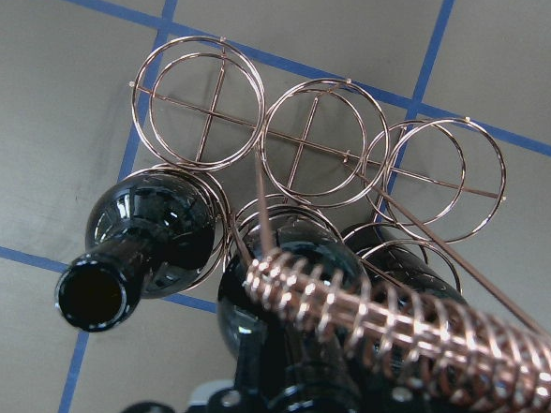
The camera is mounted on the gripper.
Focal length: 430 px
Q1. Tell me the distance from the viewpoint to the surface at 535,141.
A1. about 41.0 cm

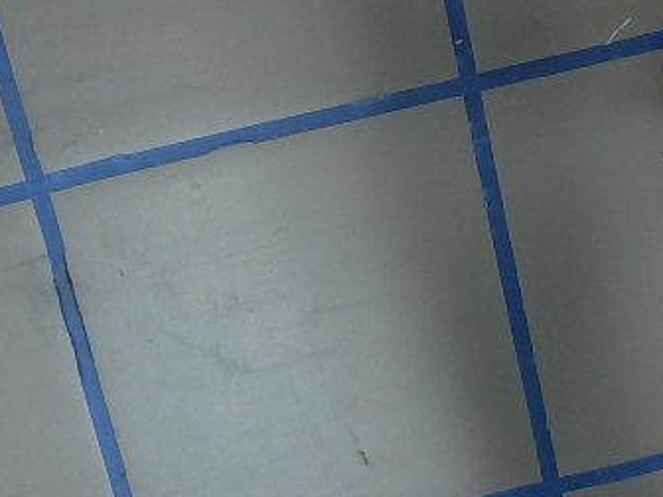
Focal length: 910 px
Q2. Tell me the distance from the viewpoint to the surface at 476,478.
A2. about 53.6 cm

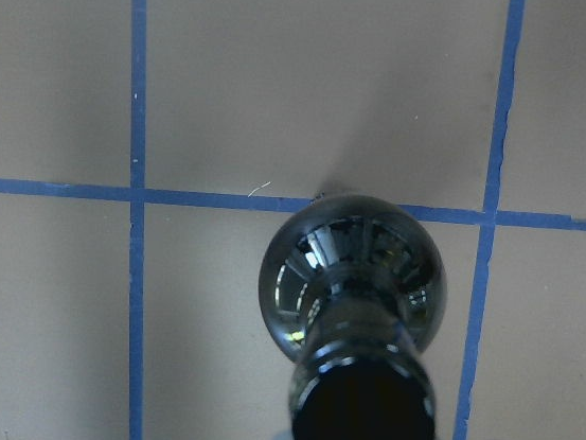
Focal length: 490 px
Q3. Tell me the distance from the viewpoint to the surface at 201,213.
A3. about 34.5 cm

